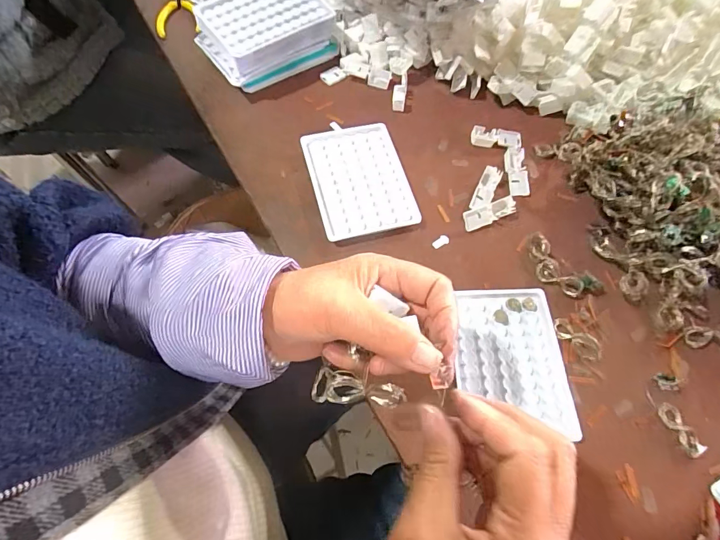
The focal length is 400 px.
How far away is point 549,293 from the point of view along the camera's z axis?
1.259 ft

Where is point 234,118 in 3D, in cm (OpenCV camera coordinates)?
(-14.4, -17.4, 46.3)

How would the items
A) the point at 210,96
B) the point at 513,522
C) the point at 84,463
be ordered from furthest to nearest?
the point at 210,96 → the point at 84,463 → the point at 513,522

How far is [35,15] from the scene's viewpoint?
0.649 metres

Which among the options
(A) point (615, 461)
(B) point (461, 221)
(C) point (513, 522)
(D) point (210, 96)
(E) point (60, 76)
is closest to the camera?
(C) point (513, 522)

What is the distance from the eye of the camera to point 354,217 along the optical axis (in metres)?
0.400

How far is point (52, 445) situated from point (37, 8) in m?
0.771

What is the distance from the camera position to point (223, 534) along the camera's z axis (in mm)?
275

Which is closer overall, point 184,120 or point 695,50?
point 695,50

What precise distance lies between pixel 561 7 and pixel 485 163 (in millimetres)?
182

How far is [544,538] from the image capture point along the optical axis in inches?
6.43

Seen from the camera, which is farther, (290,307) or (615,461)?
(615,461)

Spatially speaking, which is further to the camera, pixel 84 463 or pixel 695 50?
pixel 695 50

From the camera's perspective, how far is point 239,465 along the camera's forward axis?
0.355 metres

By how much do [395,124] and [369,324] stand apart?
12.08 inches

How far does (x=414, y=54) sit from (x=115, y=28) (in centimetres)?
69.4

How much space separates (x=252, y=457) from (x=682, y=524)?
36.2 centimetres

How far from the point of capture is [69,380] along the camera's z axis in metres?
0.204

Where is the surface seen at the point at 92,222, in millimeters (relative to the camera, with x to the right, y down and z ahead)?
(-213, -38, 321)

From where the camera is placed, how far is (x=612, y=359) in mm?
360

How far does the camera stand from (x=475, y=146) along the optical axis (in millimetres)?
457

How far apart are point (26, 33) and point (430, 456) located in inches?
33.19

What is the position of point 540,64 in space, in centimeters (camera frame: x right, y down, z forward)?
(20.3, -23.2, 45.5)
